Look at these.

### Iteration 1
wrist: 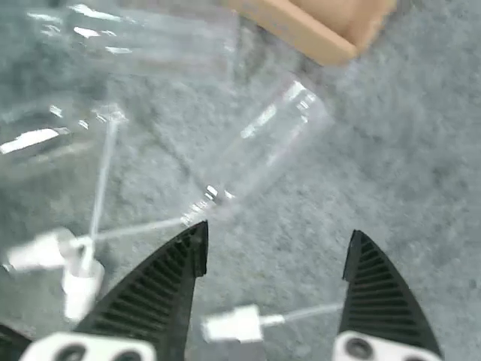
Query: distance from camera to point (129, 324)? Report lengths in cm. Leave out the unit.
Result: 8.4
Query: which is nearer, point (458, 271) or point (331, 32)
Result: point (331, 32)
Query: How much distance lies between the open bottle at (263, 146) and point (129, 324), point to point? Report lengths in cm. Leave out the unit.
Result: 16.4

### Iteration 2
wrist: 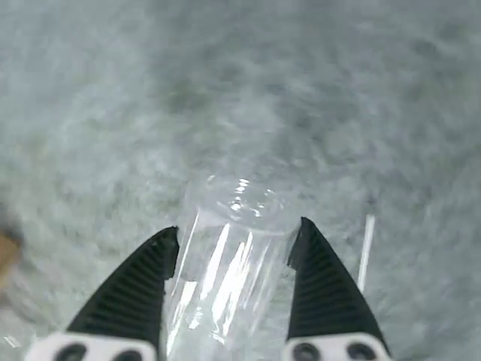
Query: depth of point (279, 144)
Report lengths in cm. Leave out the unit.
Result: 14.6
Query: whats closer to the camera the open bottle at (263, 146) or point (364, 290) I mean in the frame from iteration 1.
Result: point (364, 290)
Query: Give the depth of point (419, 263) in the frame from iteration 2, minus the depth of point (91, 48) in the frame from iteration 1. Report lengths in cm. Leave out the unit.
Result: -4.9

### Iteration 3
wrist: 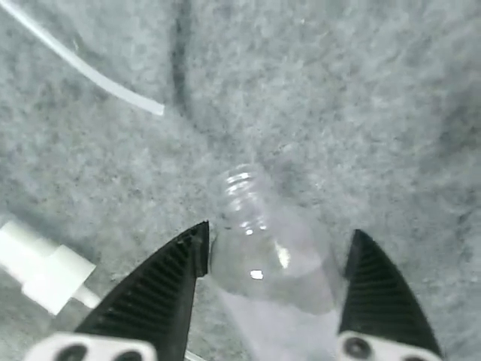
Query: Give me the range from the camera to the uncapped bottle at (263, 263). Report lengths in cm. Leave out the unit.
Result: 12.0
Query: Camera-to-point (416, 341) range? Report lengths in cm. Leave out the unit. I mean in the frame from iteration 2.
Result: 18.9
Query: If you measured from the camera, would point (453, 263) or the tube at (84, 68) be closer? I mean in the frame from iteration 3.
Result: tube at (84, 68)
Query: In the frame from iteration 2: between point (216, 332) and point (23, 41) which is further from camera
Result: point (216, 332)
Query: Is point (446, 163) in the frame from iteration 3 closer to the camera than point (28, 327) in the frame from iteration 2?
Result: yes
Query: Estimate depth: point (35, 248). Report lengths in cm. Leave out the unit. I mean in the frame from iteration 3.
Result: 13.3
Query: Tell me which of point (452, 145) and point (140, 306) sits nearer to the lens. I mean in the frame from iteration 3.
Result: point (140, 306)
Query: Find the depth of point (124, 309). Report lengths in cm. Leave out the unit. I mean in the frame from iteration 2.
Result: 8.8
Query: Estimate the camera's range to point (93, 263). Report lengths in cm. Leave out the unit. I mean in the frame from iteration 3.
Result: 14.8
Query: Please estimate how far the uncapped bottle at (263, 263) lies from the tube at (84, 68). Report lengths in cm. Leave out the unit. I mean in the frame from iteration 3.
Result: 8.9
